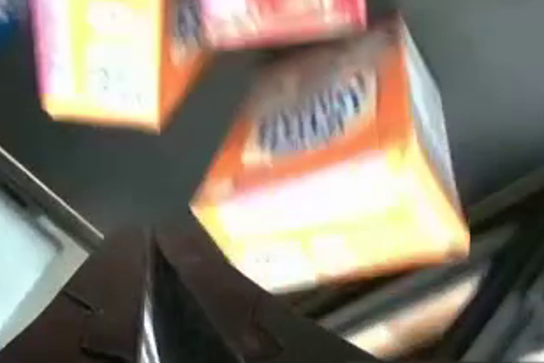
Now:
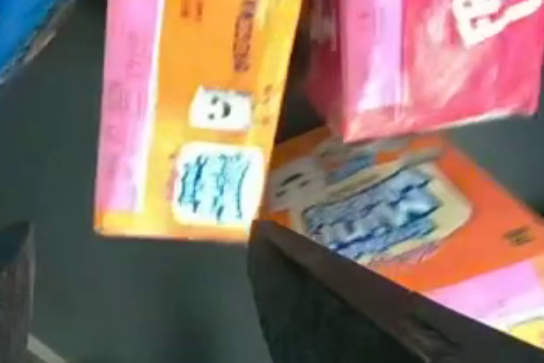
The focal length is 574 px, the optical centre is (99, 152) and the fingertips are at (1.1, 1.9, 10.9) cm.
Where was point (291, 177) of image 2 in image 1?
[276, 85]
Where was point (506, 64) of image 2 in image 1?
out of view
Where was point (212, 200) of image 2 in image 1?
[117, 87]
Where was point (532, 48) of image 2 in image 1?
out of view
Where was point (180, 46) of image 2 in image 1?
out of view
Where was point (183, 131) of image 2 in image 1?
[88, 35]
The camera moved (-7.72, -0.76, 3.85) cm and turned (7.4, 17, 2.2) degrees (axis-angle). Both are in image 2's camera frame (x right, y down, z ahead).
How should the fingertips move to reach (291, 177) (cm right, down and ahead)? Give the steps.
Same point in image 1: (276, 85)
Lens distortion: small
With the camera's turn undone = (276, 85) rotated by (-7.4, -17, -2.2) degrees = (98, 158)
Shift in x = 98 - 291 = -193 px
Pixels from centre = 98 - 99 = -1 px
Depth = (focal length * move right - pixels from centre * move ahead) / shift = (574 * (-7.72) - (-1) * 3.85) / (-193) = (-4431.28 - (-3.85)) / (-193) = -4427.43 / (-193) = 22.9 cm
Right of the camera = (x - centre x) * depth / focal length = (291 - 99) * 22.9 / 574 = 7.7 cm
Down from the camera = (y - centre y) * depth / focal length = (177 - 152) * 22.9 / 574 = 1.0 cm
From the fingertips = (right, down, depth) - fingertips = (7.7, 1.0, 22.9) - (1.1, 1.9, 10.9) = (6.6, -0.9, 12.0) cm
Between the fingers? no
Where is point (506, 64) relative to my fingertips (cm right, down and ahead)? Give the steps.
Same point in image 1: out of view, so can't triangulate
Depth by eye ~ 12.3 cm
Right of the camera = (x - centre x) * depth / focal length = (506 - 99) * 12.3 / 574 = 8.7 cm
Down from the camera = (y - centre y) * depth / focal length = (64 - 152) * 12.3 / 574 = -1.9 cm
From the fingertips = (right, down, depth) - fingertips = (8.7, -1.9, 12.3) - (1.1, 1.9, 10.9) = (7.6, -3.8, 1.4) cm
Between the fingers? no
